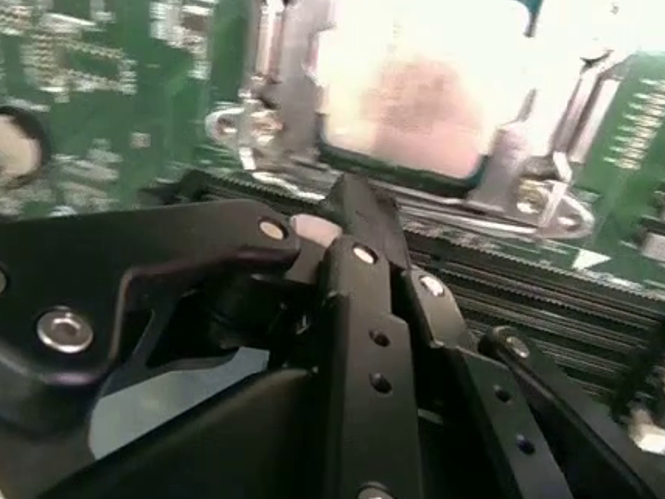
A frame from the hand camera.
**I want to know how far the surface at (x=151, y=473) is from the surface at (x=341, y=383).**
2.6 cm.

**I want to know how far the surface at (x=33, y=492) is from the surface at (x=320, y=185).**
11.7 cm.

**I want to know how far the surface at (x=400, y=386) is from the surface at (x=370, y=330).**
1.2 cm.

